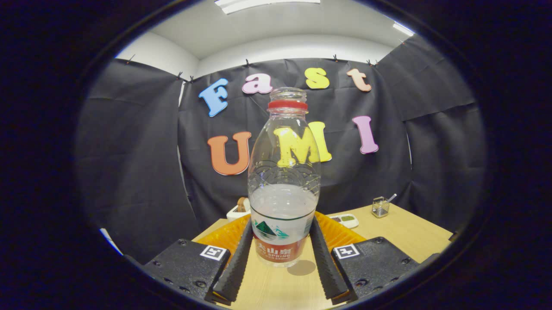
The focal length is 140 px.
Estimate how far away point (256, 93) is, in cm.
94.0
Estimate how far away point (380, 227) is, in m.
0.46
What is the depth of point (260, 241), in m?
0.11
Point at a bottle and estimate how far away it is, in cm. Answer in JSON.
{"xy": [284, 162], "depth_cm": 9.4}
